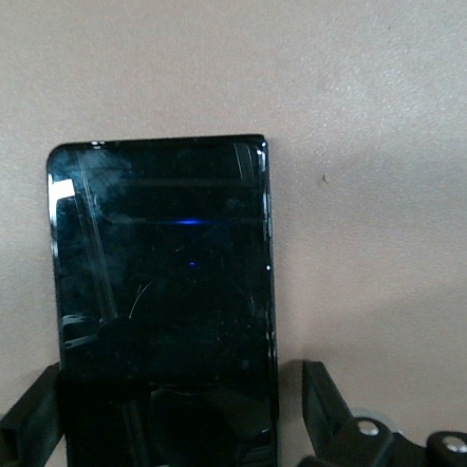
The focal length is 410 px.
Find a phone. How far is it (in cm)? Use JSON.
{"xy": [162, 221], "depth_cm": 12.9}
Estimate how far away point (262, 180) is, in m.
0.129
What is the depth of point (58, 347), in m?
0.139
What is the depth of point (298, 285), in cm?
14.2
